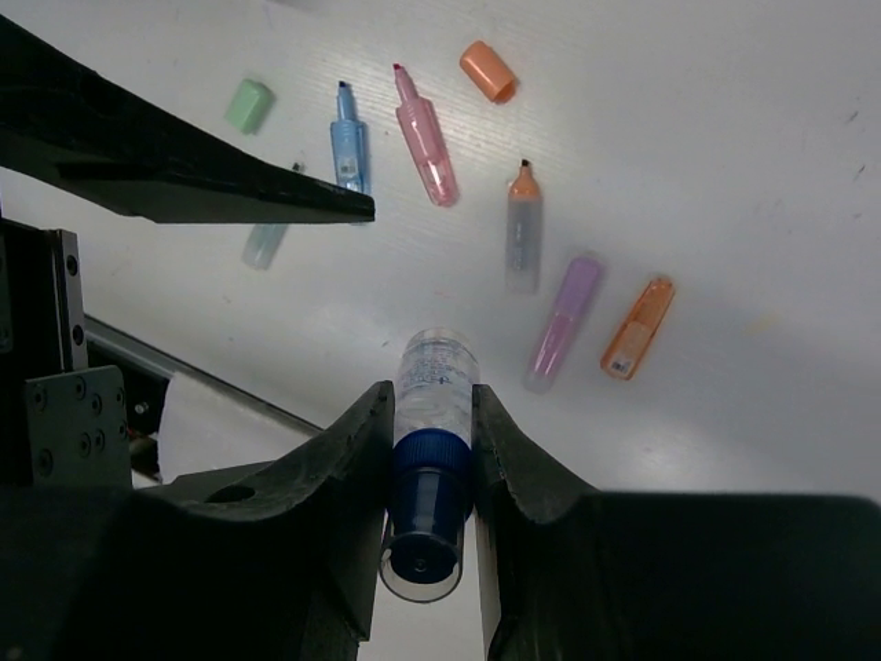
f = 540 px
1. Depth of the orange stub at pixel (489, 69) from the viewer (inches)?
15.5 in or so.
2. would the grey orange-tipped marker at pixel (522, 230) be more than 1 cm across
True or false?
true
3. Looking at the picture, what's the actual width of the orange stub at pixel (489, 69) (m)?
Close to 0.026 m.
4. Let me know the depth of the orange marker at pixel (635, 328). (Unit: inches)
16.4 in.
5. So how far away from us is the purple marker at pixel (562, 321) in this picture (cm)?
Estimated at 43.0 cm.
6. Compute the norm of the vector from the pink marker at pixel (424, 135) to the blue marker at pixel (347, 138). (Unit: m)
My estimate is 0.065 m.
